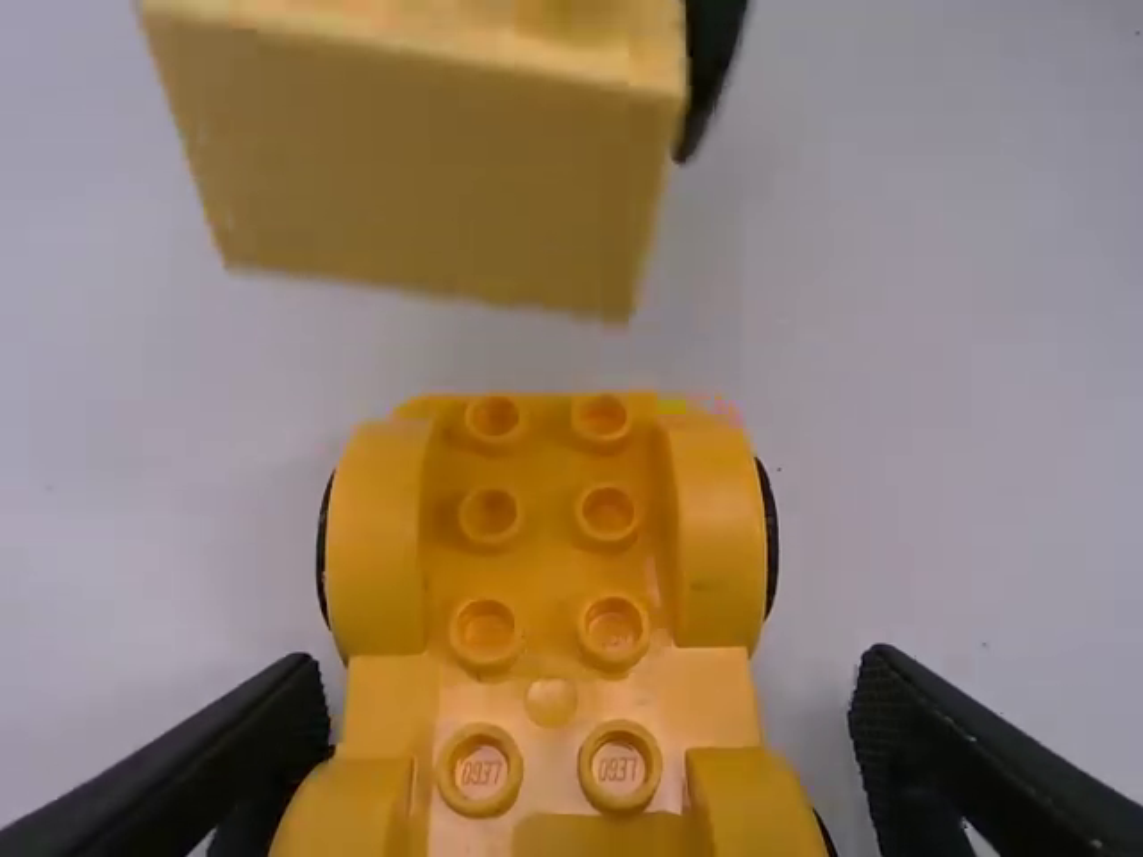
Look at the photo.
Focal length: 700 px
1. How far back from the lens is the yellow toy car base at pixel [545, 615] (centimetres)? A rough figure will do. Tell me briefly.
Somewhere near 9 centimetres.
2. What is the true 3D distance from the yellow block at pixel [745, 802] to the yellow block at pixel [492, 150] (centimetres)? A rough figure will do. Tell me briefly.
Around 7 centimetres, point to point.
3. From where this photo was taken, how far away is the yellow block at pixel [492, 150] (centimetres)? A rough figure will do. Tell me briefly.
Approximately 4 centimetres.
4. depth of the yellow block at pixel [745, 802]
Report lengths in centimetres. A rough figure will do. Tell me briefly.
Looks like 7 centimetres.
